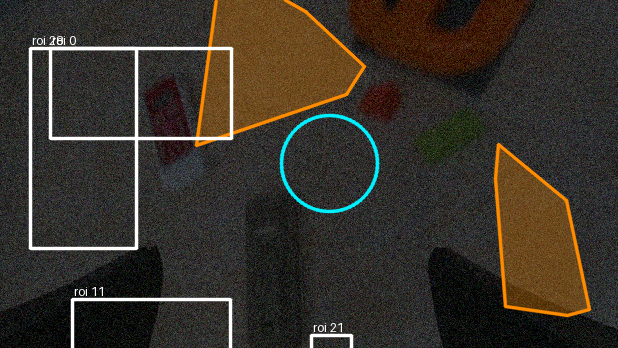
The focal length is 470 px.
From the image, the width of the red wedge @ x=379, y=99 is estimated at 1.2 inches.
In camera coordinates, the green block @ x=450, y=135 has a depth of 14.6 inches.
